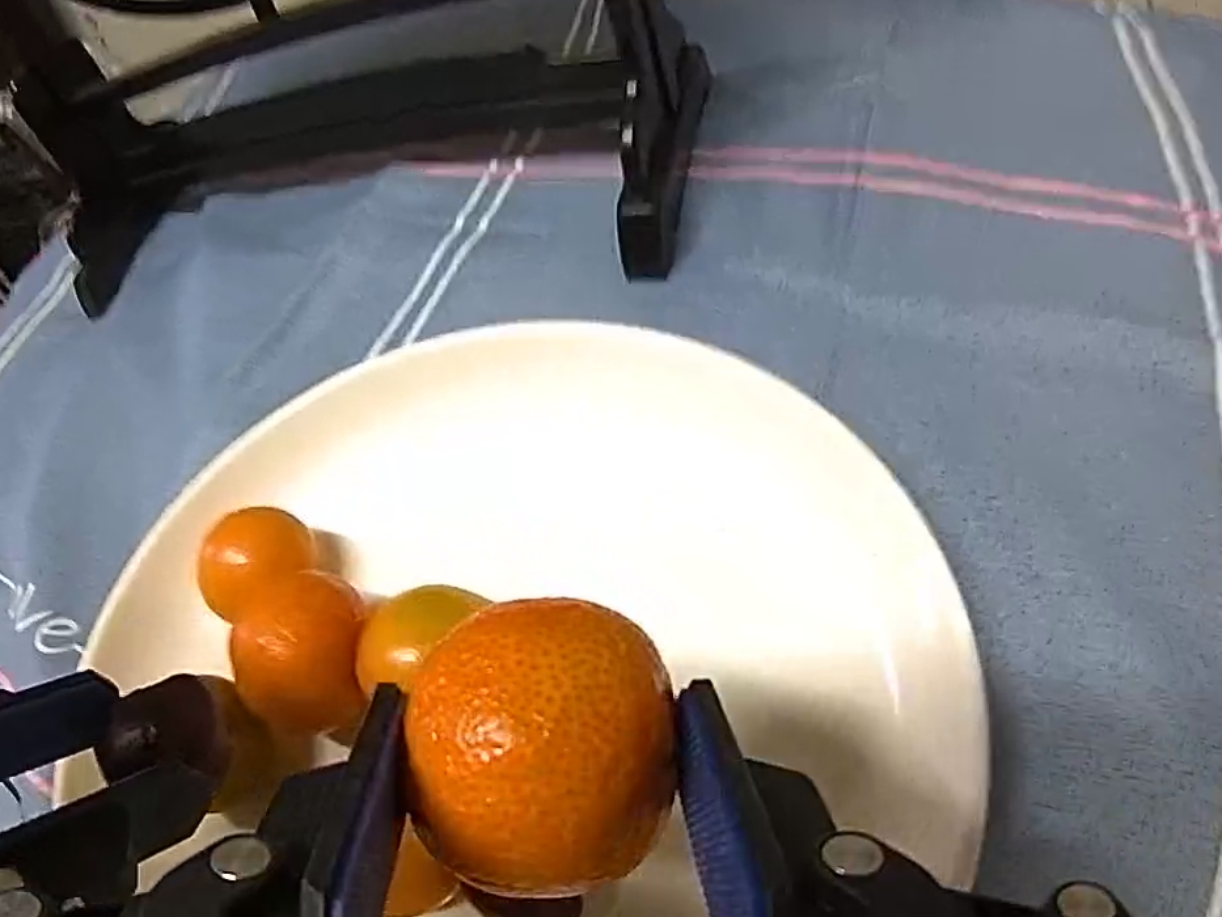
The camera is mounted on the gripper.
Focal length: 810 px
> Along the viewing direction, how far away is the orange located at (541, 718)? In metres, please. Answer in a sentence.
Looking through the camera, the orange located at (541, 718) is about 0.102m away.
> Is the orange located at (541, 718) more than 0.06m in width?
no
